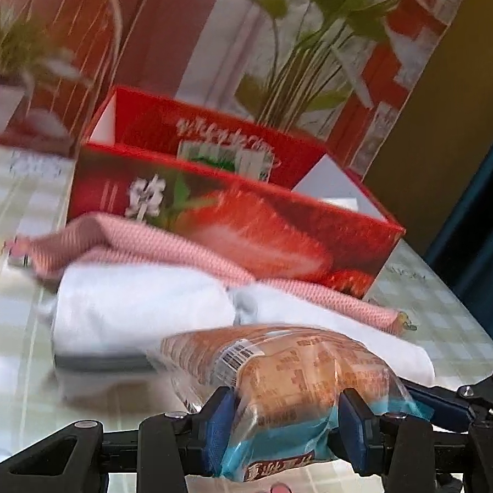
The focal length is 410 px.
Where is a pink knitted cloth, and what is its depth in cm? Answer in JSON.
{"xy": [139, 247], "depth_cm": 28.1}
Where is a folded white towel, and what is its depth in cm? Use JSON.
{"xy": [139, 313], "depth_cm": 23.8}
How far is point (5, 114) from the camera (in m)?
0.518
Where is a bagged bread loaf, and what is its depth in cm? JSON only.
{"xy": [293, 368], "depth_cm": 14.8}
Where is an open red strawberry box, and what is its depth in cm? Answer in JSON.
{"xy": [238, 214], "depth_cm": 32.9}
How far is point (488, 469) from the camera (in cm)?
7.0
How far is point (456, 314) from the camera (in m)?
0.611
